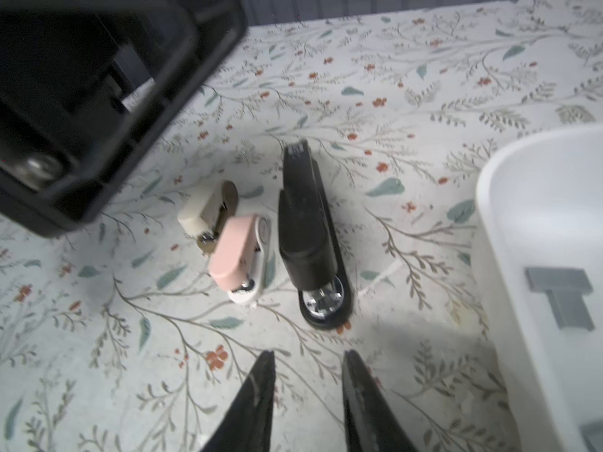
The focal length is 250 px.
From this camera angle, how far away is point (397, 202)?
209 millimetres

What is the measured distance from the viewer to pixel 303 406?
15.1cm

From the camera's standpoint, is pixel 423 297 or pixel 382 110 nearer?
pixel 423 297

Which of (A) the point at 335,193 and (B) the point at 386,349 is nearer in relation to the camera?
(B) the point at 386,349

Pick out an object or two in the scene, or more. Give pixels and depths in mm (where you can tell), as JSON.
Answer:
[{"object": "small pink stapler", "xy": [238, 254], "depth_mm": 176}, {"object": "white tub", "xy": [509, 234]}, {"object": "staples", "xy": [560, 280], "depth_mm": 142}, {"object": "black stapler", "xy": [309, 234], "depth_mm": 129}]

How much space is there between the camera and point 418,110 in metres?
0.265

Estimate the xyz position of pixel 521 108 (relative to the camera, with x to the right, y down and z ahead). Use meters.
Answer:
(0.205, -0.103, 0.228)

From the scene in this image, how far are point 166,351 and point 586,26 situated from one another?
1.676 feet

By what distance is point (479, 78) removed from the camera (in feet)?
0.872

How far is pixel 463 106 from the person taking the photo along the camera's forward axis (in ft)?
0.819

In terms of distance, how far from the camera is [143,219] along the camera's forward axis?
0.289m

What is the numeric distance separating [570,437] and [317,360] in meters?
0.115

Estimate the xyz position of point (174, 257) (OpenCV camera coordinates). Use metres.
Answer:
(-0.119, 0.028, 0.244)

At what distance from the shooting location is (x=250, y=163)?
29.3 centimetres

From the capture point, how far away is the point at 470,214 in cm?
18.6

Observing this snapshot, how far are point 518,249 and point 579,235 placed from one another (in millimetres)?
36

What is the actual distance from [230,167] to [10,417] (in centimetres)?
25.9

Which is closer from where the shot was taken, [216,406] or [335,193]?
[216,406]
